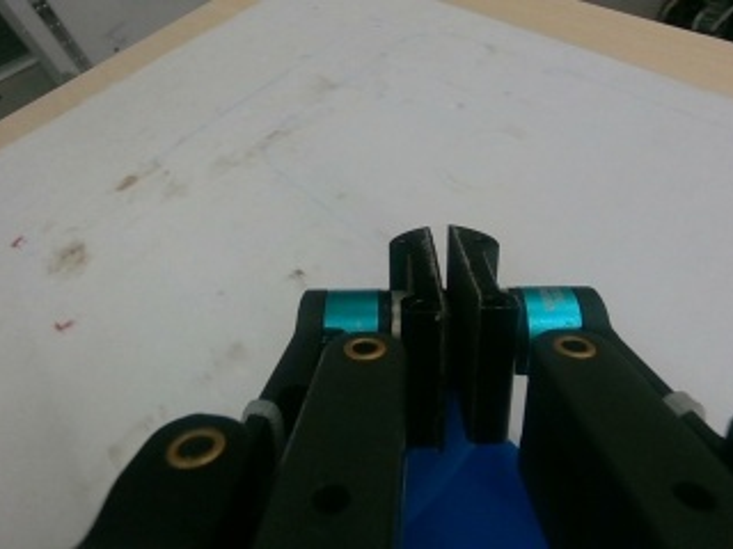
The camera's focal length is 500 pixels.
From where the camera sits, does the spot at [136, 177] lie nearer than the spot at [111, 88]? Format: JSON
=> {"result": true}
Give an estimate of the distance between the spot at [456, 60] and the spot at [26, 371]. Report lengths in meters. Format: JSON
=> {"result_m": 0.331}
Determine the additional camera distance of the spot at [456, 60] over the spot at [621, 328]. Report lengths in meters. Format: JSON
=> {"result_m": 0.143}
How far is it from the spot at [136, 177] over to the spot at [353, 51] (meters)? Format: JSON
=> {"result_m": 0.189}
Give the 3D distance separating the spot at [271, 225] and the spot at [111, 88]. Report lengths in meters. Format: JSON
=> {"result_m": 0.260}
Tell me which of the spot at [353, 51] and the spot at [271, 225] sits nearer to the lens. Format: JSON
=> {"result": "spot at [271, 225]"}
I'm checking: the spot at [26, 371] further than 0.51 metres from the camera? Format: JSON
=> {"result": false}
